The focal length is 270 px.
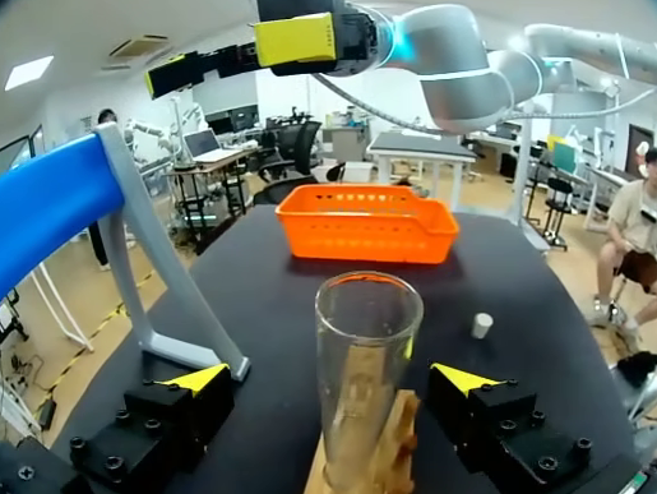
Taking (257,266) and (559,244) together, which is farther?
(559,244)

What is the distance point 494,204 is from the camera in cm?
284.6

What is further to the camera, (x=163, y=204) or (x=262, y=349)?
(x=163, y=204)

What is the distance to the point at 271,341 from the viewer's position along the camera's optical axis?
305 millimetres

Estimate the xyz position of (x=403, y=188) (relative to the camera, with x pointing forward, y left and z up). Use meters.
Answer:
(0.505, -0.145, 0.115)

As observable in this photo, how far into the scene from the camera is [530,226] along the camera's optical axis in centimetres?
206.7

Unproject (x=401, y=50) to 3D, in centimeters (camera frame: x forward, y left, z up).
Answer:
(27.3, -9.2, 25.6)

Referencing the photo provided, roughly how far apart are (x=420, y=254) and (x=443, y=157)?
4.438ft

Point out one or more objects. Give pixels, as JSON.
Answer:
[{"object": "clear test tube", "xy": [365, 373]}]

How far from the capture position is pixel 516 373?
22.7 cm

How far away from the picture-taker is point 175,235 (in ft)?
8.327

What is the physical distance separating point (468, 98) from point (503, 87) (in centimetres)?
6.9

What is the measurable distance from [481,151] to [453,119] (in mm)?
5008

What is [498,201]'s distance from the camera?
9.701 feet

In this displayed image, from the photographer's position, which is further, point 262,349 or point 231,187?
point 231,187

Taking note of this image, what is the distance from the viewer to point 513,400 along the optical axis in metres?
0.065

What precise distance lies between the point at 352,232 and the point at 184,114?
3391mm

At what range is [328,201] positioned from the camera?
21.34 inches
